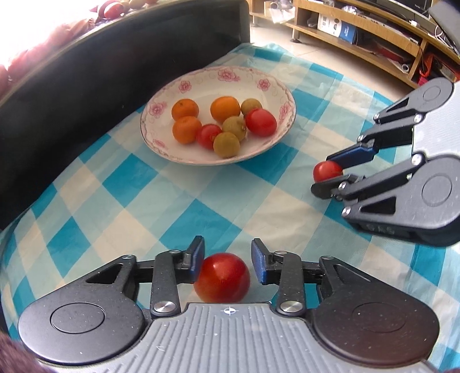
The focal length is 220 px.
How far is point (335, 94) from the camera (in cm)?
26.3
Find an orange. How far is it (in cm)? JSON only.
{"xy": [226, 106], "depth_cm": 22.4}
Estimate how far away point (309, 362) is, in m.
0.039
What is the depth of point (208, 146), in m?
0.210
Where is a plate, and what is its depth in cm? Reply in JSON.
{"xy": [201, 86], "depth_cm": 27.3}
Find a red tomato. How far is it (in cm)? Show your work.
Location: (261, 122)
Edges: (249, 111), (272, 134)
Size in the image = sqrt((272 - 249)**2 + (134 - 111)**2) = 33 px
Actual size ~ 3.3 cm
Depth = focal length * actual size / size in the image = 220 * 3.3 / 33 = 22.0 cm
